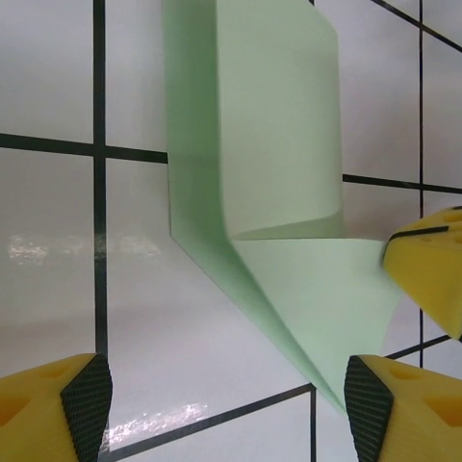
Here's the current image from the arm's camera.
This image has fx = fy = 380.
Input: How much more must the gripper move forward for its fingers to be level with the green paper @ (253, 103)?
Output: Around 89 mm.
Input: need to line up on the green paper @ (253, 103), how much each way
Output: Right: 10 mm; up: 51 mm.
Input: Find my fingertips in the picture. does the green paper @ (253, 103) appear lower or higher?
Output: Higher.
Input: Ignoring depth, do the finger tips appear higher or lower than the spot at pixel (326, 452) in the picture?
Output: Higher.
